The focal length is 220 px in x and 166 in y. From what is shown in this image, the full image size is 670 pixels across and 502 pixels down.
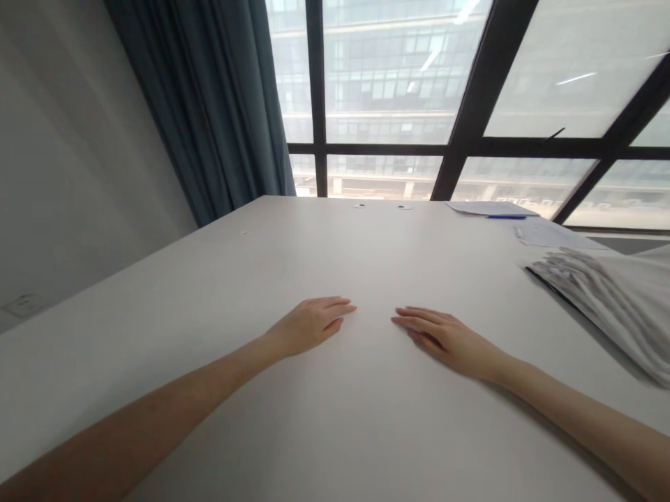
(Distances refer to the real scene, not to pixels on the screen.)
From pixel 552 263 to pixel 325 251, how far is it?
0.501 m

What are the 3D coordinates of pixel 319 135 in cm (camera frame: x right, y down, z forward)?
(-9.0, -87.8, 125.1)

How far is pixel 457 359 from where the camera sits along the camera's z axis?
0.270 meters

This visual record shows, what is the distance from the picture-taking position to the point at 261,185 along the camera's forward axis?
130.9cm

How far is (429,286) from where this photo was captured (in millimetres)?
457

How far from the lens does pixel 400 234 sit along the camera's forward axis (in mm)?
681

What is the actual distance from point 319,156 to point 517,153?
1.144 meters

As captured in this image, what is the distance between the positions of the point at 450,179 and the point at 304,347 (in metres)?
1.475

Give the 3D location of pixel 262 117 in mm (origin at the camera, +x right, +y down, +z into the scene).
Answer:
(-365, -901, 1115)

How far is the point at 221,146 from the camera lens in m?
1.201

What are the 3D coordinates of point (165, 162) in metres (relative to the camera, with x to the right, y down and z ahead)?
(-0.924, -0.644, 1.208)

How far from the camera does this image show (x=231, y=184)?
1322mm

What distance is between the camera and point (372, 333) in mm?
331

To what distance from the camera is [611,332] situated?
0.307m

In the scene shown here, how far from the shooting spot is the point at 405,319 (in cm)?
33.3

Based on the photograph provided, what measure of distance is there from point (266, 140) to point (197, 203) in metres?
0.656
